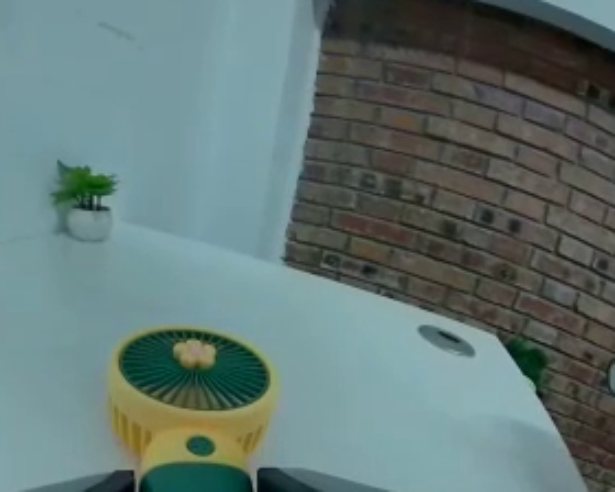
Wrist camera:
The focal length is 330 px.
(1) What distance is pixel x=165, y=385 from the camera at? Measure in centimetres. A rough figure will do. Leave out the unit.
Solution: 10
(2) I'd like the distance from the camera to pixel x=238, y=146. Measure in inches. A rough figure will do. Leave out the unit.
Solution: 29
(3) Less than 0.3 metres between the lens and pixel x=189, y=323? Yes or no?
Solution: Yes.
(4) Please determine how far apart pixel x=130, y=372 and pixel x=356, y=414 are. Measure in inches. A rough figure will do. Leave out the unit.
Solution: 6
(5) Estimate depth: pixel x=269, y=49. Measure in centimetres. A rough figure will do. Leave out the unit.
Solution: 71
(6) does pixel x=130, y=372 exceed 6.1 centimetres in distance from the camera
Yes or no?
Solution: Yes.
